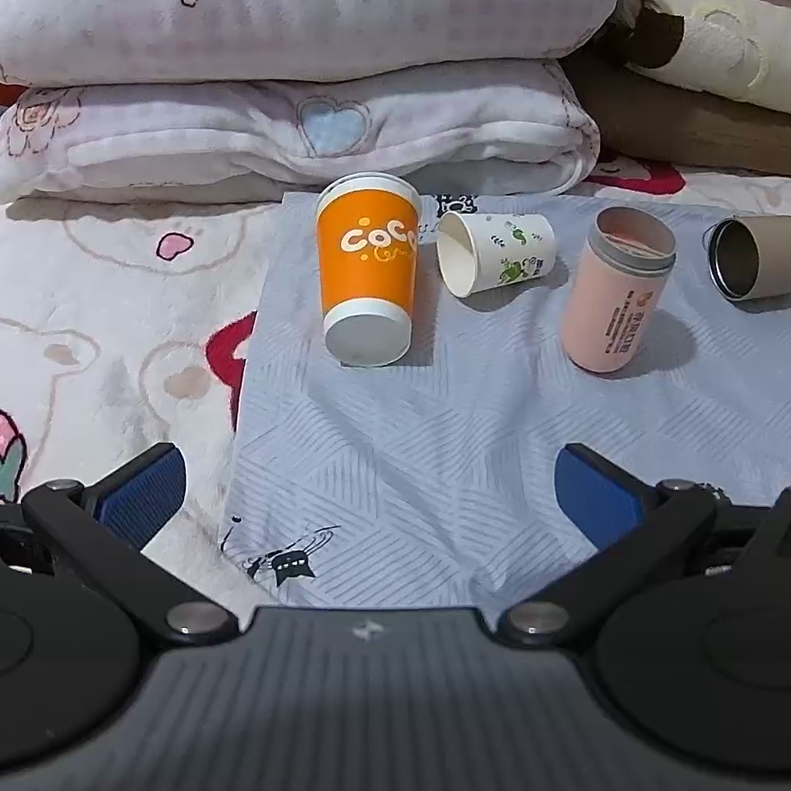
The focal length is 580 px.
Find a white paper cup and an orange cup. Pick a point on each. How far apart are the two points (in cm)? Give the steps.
White paper cup: at (484, 252), depth ≈ 42.1 cm
Orange cup: at (367, 213), depth ≈ 42.4 cm
Gap across the image ≈ 9.0 cm
Depth gap = 42.4 − 42.1 = 0.3 cm
Total distance = √(gap across the image² + depth gap²) = √(9.0² + 0.3²) = 9.0 cm
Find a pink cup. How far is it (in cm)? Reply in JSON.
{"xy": [627, 259], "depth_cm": 32.7}
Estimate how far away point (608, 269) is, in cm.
33.8
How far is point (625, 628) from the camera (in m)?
0.055
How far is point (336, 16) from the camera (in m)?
0.445
